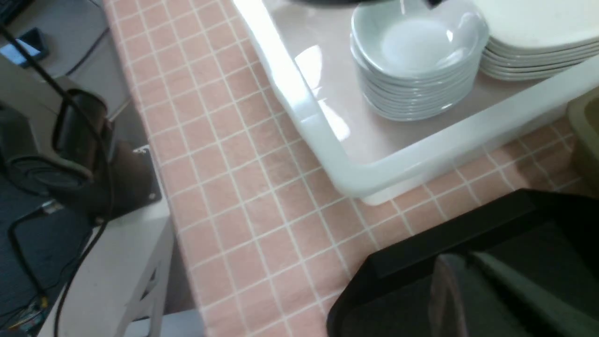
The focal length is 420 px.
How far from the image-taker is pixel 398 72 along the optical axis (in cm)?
42.3

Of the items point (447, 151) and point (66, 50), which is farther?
point (66, 50)

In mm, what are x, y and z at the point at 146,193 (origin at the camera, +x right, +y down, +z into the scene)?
(-204, 22, 538)

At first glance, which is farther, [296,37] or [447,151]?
[296,37]

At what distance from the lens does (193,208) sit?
514mm

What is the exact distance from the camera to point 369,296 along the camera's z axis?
1.416 ft

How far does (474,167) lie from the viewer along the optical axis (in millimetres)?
476

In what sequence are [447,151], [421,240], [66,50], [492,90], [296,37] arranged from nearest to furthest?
1. [447,151]
2. [421,240]
3. [492,90]
4. [296,37]
5. [66,50]

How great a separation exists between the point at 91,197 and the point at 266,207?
199mm

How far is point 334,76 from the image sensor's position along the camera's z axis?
556mm

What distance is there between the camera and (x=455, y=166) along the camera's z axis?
0.470m

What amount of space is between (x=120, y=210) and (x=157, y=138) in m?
0.104

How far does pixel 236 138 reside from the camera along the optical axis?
21.47 inches

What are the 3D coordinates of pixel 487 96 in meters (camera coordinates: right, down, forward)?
(0.212, -0.094, 0.504)

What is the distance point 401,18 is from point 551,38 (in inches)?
6.07

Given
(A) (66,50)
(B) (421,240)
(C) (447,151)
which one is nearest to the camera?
(C) (447,151)

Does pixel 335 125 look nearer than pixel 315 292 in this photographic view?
No

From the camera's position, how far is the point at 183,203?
1.704 ft

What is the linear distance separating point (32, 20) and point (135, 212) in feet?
2.439

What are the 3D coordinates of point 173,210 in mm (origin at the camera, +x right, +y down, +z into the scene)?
(-164, 42, 518)

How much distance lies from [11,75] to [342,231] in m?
0.346

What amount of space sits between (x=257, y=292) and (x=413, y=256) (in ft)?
0.563

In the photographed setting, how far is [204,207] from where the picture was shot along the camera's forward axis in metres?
0.513
